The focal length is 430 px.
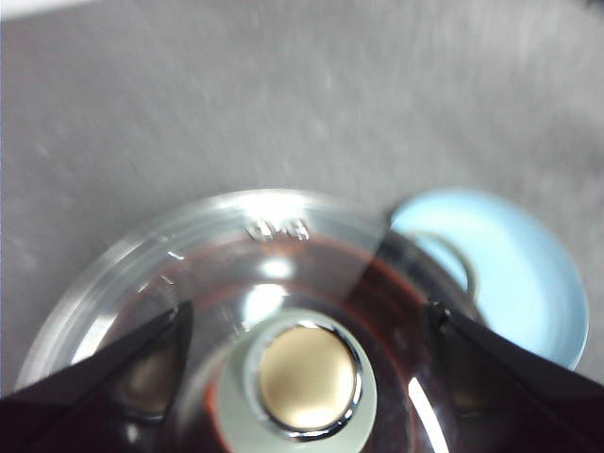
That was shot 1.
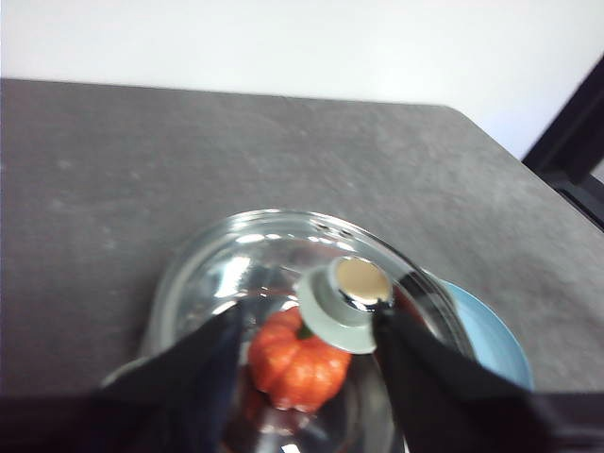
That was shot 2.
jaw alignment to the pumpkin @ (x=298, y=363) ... left: 1 cm / down: 12 cm
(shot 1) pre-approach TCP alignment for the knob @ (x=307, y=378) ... left: 0 cm / down: 4 cm
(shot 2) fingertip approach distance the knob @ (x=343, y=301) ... 11 cm
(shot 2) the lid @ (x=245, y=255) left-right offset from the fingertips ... left: 5 cm
